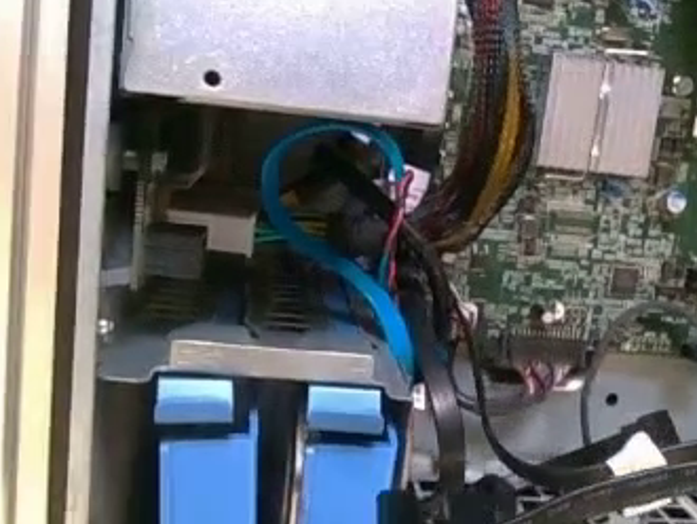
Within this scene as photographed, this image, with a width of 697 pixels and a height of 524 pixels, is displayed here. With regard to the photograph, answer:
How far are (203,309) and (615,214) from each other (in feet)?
0.590

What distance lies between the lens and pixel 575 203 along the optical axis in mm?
319

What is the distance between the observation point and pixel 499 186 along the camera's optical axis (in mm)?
245

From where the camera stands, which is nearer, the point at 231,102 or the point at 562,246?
the point at 231,102

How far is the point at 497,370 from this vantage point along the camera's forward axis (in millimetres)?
326

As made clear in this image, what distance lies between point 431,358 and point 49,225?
0.172 m

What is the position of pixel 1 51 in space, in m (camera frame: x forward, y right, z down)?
(0.310, -0.128, -0.078)

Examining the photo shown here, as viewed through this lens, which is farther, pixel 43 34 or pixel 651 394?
pixel 651 394

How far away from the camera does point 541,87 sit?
0.305 m

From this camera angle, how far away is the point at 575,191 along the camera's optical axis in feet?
1.043

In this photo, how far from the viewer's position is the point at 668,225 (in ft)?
1.065

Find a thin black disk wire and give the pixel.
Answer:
(448,429)

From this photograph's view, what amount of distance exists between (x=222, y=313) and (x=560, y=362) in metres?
0.166

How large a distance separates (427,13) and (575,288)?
192 mm

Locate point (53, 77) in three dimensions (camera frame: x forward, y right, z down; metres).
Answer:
(0.313, -0.110, -0.069)

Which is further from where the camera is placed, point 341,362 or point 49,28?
point 49,28

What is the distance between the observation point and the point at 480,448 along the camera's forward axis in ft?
1.122

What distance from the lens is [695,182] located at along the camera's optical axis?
1.057ft

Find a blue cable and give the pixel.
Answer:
(292, 225)
